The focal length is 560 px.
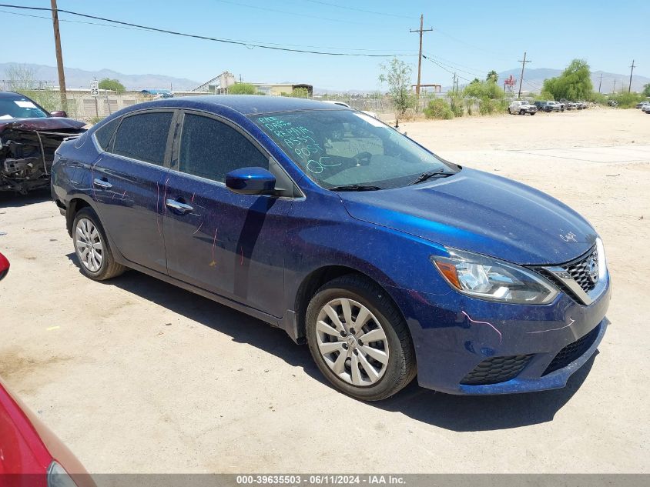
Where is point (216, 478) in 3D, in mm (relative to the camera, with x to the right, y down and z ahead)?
(-532, 1154, 2730)

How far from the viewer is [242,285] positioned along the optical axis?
12.5 feet

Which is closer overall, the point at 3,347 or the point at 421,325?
the point at 421,325

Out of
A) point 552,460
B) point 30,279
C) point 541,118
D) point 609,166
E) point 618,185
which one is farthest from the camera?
point 541,118

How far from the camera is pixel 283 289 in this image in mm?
3562

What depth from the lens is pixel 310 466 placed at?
281 centimetres

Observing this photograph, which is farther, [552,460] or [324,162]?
[324,162]

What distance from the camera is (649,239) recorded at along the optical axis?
22.1 feet

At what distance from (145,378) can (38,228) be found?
16.0 feet

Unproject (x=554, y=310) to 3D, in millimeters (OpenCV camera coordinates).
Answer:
(1192, 347, 2882)

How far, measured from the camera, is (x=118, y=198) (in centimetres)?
465

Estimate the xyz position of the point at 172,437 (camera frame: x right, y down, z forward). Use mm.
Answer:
(-836, 1066, 3052)

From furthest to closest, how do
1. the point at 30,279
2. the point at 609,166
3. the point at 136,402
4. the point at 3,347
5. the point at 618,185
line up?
the point at 609,166
the point at 618,185
the point at 30,279
the point at 3,347
the point at 136,402

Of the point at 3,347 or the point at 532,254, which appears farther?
the point at 3,347

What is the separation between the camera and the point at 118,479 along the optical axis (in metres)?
2.72

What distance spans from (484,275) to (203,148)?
2.29 metres

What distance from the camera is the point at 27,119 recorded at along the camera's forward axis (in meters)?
8.67

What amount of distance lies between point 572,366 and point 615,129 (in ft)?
102

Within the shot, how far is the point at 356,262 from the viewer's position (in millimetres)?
3119

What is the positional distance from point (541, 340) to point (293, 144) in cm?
197

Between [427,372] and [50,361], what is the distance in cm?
263

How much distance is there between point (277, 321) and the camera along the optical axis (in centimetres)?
368

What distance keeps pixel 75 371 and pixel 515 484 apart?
9.32 feet
